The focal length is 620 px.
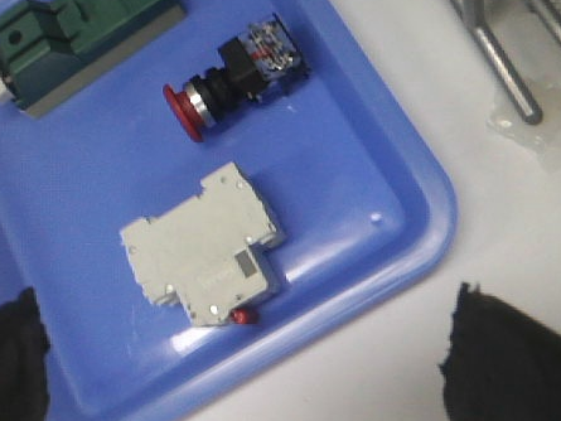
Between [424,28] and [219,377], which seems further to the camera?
[424,28]

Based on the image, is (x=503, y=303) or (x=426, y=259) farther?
(x=426, y=259)

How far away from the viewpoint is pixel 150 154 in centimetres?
36.9

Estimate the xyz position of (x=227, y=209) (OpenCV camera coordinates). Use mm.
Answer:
(-27, 0, 313)

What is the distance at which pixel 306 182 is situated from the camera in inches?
13.58

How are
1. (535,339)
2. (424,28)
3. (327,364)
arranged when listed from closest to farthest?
(535,339) → (327,364) → (424,28)

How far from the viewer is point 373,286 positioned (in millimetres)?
300

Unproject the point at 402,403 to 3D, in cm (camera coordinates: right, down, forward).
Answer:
(6.1, 9.6, 31.6)

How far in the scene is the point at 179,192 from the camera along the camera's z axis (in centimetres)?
36.0

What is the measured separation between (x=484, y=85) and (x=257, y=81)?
0.399 ft

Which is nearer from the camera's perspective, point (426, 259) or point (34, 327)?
point (34, 327)

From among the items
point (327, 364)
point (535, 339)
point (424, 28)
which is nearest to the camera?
point (535, 339)

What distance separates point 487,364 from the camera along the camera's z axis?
101mm

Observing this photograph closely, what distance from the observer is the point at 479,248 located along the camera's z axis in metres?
0.323

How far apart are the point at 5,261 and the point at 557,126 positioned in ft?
1.045

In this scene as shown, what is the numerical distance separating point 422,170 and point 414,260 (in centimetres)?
4.4

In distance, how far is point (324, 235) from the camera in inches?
13.27

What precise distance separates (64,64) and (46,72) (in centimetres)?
1.2

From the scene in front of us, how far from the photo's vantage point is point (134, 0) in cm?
35.6

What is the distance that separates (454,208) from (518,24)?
0.118 meters

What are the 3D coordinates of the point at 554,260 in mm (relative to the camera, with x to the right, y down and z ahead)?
(134, 24, 315)

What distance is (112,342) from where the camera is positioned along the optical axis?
351 millimetres

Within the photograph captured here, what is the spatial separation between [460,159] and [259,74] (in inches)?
4.57
